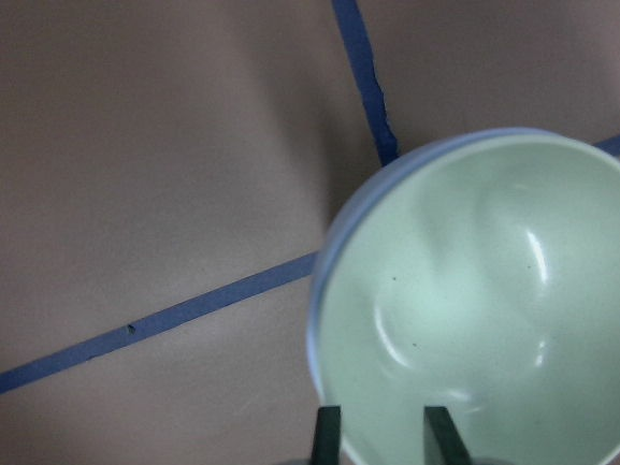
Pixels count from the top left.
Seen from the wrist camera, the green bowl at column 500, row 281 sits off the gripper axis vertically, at 3.9 cm up.
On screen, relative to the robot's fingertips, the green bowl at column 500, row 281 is higher.
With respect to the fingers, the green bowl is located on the right.
